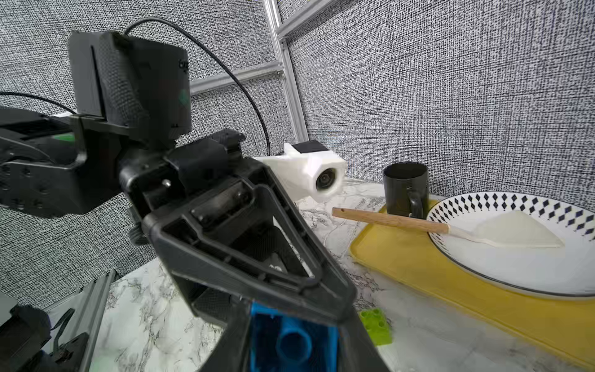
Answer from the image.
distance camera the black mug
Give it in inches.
approximately 15.5 in
